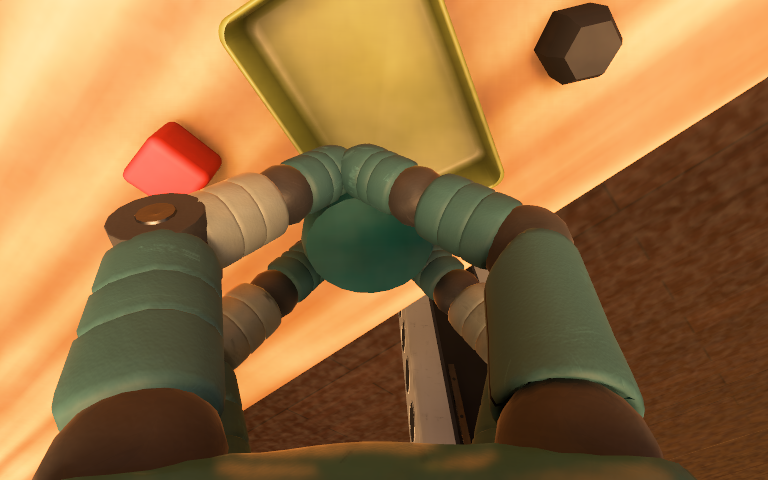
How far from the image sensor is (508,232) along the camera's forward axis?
0.077 metres

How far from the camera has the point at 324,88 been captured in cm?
20.0

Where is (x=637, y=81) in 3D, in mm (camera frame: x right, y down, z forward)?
(141, -88, 207)

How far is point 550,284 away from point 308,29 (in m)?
0.178

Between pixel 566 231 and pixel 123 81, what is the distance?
0.227 meters

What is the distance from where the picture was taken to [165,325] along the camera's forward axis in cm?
5.1

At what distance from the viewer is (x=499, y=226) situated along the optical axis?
0.261ft

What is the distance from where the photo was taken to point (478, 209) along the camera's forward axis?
0.268 ft

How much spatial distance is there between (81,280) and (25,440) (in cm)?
29.5

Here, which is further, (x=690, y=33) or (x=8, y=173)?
(x=8, y=173)

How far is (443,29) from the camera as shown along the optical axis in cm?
17.2

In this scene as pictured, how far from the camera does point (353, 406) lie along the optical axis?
1.811 m

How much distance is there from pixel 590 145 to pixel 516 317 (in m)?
0.214

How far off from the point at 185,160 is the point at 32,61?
0.089 meters

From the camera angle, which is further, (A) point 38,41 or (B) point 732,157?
(B) point 732,157

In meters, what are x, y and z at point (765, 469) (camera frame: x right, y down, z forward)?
(2.562, 1.542, 2.497)

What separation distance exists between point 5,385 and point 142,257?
0.453 metres

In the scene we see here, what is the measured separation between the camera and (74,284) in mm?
280

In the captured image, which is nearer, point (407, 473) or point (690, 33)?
point (407, 473)

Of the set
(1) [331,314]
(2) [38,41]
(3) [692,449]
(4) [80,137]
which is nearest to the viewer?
(2) [38,41]

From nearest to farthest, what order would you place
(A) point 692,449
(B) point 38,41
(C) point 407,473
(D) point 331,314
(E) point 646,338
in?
1. (C) point 407,473
2. (B) point 38,41
3. (D) point 331,314
4. (E) point 646,338
5. (A) point 692,449

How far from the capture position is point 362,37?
0.186 metres

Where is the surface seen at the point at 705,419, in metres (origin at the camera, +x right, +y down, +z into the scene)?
(1.761, 0.983, 2.035)
